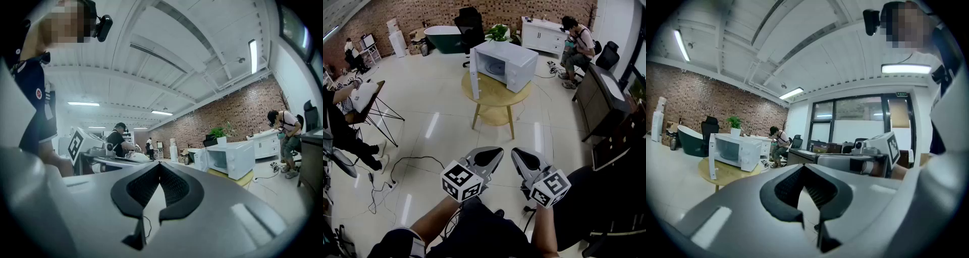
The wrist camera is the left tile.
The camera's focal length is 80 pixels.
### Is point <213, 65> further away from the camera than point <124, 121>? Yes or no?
No.

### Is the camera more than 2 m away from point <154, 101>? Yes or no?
Yes.

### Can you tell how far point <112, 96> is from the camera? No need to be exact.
2.5 m.

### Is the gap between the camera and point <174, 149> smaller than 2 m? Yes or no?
No.

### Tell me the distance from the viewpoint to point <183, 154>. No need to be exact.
3.6 m.

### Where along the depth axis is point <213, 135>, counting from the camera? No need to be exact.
1.9 m.

